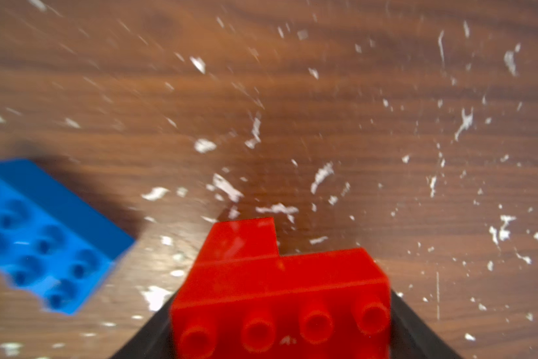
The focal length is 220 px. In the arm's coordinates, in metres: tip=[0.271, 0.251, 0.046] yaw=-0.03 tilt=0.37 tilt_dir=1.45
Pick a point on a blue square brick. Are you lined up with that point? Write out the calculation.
Blue square brick: at (25, 228)
Spot straight below the gripper: (275, 254)
Error right in the image ≈ -0.109 m
Error up in the image ≈ 0.024 m
Image right, in the arm's axes = (cos(yaw), sin(yaw)) = (cos(-0.03), sin(-0.03)) = (1.000, -0.030)
Image up, in the arm's axes = (-sin(yaw), cos(yaw)) = (0.030, 1.000)
Move = error right × image right + error up × image up = -0.109 × (1.000, -0.030) + 0.024 × (0.030, 1.000) = (-0.108, 0.027) m
Goal = tip + move = (0.271, 0.251) + (-0.108, 0.027) = (0.163, 0.278) m
Length of the move = √((-0.108)² + 0.027²) = 0.111 m
Lined up (within 0.02 m)? 0.111 ≥ 0.02, so no
